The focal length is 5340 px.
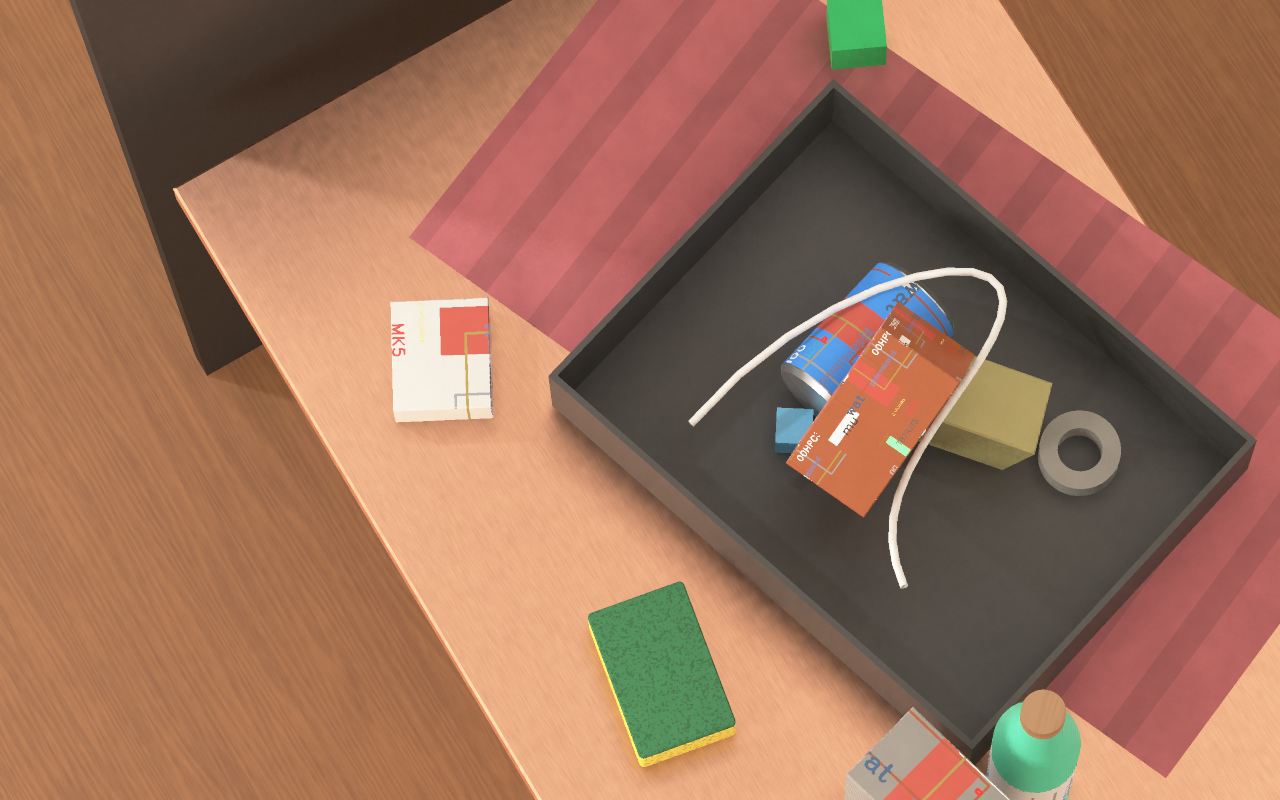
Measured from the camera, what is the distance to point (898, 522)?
3.810 meters

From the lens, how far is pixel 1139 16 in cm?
460.8

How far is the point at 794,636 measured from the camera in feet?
12.440

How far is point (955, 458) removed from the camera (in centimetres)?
382.2

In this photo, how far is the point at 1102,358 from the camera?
151.20 inches

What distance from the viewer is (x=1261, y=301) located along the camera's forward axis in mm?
4534

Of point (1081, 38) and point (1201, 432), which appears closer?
point (1201, 432)

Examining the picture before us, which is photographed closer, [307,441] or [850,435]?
[850,435]

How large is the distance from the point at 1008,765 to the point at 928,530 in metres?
0.253

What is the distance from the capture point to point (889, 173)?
152.89 inches

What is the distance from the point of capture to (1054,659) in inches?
145.88

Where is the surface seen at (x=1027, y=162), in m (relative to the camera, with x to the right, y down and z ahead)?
(0.282, -0.173, 3.886)

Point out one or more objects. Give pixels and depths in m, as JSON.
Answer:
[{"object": "block", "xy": [856, 33], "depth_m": 3.875}]

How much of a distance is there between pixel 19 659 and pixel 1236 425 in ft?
3.935

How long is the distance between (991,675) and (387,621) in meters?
0.834

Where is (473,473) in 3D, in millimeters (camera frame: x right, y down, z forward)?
(-119, 53, 3831)

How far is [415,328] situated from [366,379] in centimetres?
5.6
